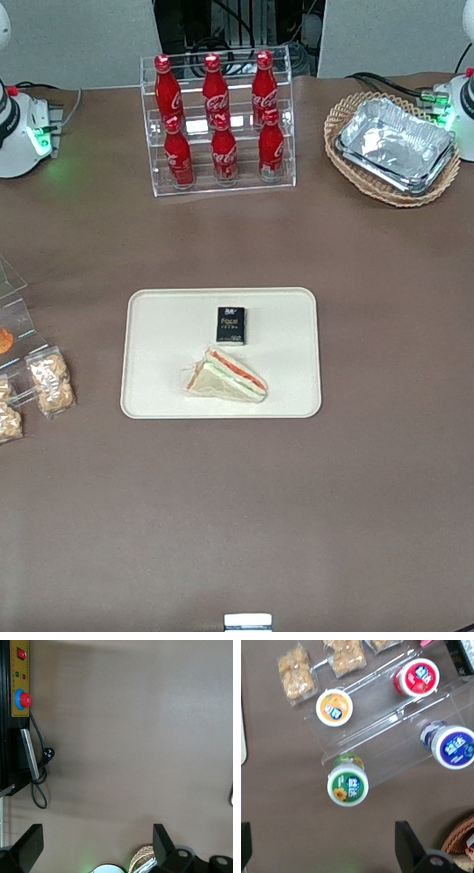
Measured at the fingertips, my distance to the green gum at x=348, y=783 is 17.0 cm.
